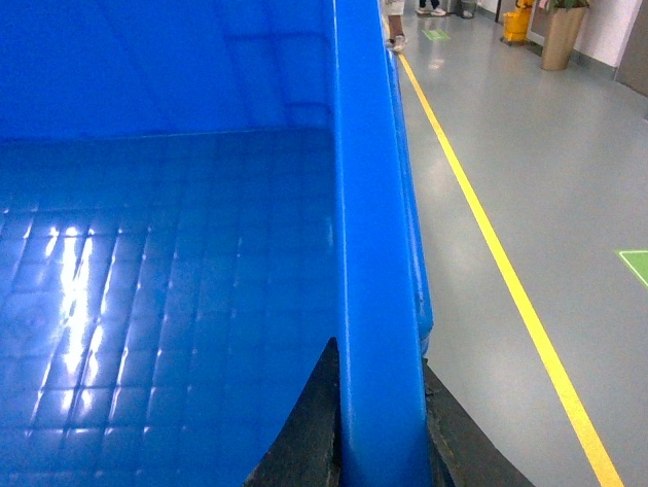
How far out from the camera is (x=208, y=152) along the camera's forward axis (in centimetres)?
31.2

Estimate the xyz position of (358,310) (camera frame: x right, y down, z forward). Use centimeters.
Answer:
(0.7, 1.4, 8.4)

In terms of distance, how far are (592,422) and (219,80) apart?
1.397 meters

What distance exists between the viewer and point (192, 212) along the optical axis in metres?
0.292

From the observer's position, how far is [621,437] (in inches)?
44.81

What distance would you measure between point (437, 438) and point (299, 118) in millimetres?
267

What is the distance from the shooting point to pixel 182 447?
220mm

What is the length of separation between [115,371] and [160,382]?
0.030 metres

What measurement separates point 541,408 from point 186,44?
138.3 cm

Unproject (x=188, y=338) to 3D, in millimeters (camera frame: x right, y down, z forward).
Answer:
(-82, 57, 249)

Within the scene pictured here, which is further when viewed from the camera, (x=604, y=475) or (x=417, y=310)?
(x=604, y=475)

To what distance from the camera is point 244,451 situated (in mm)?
215

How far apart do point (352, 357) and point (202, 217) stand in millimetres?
232

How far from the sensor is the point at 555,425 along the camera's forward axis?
1185 mm

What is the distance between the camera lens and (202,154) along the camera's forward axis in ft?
1.023

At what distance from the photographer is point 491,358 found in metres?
1.391

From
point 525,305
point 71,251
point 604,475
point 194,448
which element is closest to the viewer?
point 194,448

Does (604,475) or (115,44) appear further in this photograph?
(604,475)

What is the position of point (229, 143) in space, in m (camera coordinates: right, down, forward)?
(-0.071, -0.075, 0.313)

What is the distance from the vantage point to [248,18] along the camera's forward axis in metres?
0.236

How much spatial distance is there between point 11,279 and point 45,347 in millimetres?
60

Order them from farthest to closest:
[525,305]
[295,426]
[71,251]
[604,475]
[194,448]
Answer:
[525,305] → [604,475] → [71,251] → [194,448] → [295,426]
